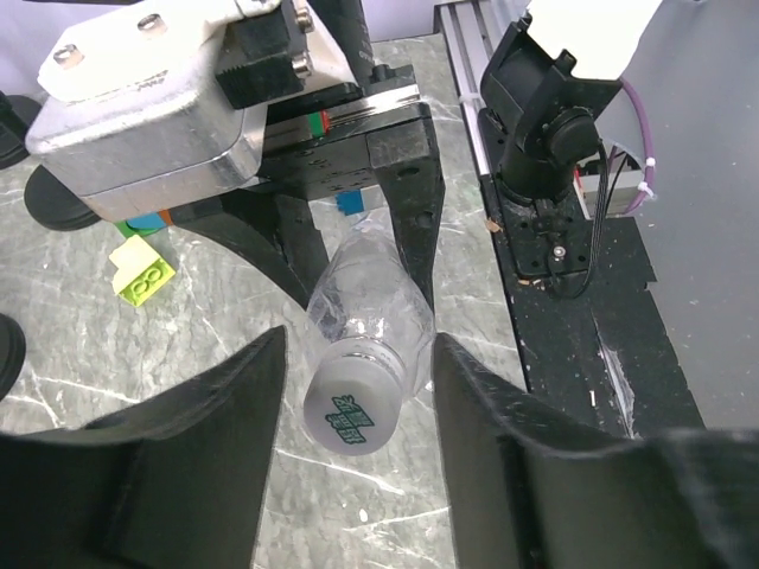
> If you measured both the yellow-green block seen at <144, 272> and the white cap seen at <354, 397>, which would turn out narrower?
The white cap
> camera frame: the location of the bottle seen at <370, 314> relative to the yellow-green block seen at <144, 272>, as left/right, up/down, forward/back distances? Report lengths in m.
Right: 0.206 metres, down: 0.024 metres and back: 0.242 metres
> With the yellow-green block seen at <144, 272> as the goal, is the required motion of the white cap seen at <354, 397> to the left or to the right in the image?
Left
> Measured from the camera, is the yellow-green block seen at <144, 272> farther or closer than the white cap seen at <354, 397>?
Farther
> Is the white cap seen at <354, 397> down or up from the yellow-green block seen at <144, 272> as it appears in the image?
Down
